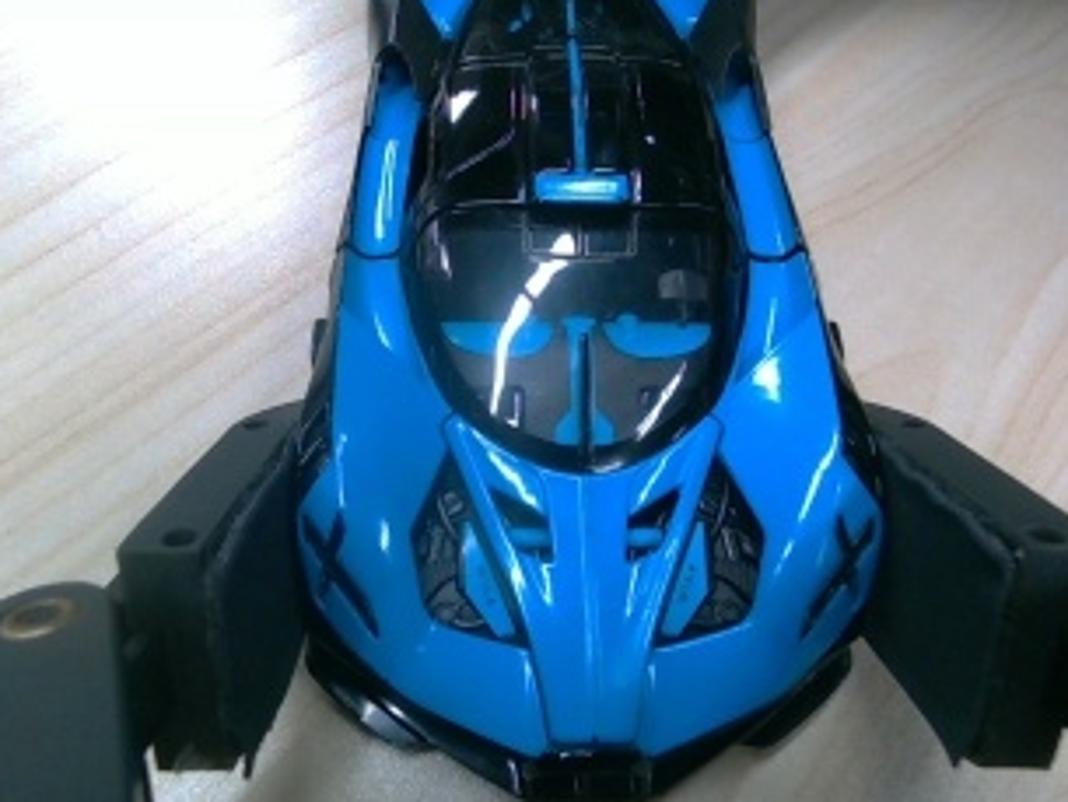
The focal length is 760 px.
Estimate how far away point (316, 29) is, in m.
0.167
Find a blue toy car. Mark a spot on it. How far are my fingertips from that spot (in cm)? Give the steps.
Where the fingertips would meet: at (566, 453), depth: about 11.4 cm
Blue toy car: at (590, 516), depth: about 7.7 cm
Ahead = object depth - fingertip depth = 7.7 - 11.4 = -3.7 cm
Right of the fingertips: about -0.1 cm
Down from the fingertips: about 0.4 cm
Straight-line distance = sqrt(ahead^2 + right^2 + down^2) = sqrt((-3.7)^2 + (-0.1)^2 + 0.4^2) = 3.7 cm
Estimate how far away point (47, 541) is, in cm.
10.8
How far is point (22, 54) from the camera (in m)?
0.163
